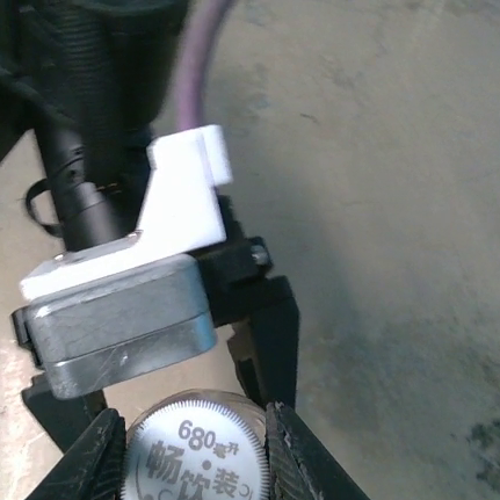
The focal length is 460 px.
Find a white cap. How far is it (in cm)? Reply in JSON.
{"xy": [194, 498], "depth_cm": 8.1}
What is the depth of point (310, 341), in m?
0.36
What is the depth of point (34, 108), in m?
0.20
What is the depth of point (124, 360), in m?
0.10
